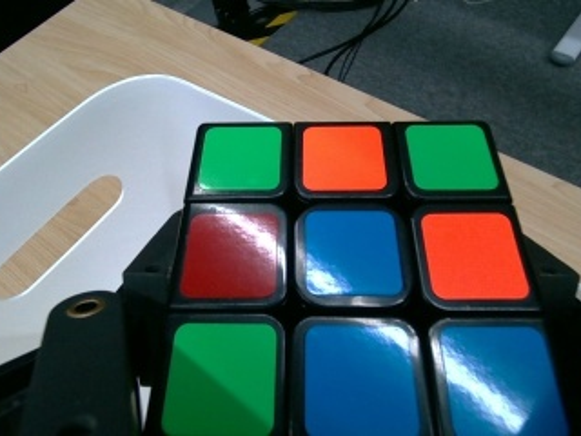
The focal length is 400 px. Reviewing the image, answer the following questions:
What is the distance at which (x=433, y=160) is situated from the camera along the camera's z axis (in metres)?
0.078

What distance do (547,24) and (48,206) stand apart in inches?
62.93

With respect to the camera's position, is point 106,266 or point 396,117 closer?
point 106,266

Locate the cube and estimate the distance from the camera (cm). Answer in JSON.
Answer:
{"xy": [351, 273], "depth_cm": 6.7}

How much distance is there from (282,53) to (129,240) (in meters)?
1.246

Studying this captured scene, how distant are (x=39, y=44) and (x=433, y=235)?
551 mm

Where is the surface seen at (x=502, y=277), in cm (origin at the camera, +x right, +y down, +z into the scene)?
(3.5, 1.0, 6.5)

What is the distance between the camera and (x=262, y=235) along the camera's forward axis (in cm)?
7.2

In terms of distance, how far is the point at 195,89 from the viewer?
18.4 cm

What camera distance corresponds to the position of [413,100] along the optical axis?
1.197m

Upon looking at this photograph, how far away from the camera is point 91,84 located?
1.383 ft

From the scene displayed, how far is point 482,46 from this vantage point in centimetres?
127.2

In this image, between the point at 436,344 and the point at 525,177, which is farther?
the point at 525,177

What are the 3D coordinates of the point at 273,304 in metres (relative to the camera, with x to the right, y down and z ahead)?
(-0.003, 0.014, 0.065)

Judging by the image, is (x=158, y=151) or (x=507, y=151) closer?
(x=158, y=151)

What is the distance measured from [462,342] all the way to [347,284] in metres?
0.020

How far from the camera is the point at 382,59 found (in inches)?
51.10

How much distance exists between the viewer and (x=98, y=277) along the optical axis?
24.6 cm
